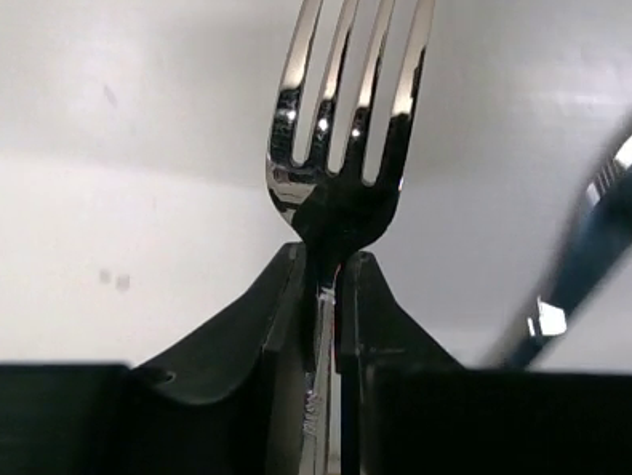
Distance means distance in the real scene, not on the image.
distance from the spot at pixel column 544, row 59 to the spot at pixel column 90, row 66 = 10.5cm
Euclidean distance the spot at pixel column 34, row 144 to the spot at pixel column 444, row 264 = 11.4cm
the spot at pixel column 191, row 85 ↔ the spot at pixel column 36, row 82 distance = 3.7cm
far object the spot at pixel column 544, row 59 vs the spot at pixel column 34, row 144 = The spot at pixel column 34, row 144
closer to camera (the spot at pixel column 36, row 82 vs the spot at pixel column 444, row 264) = The spot at pixel column 36, row 82
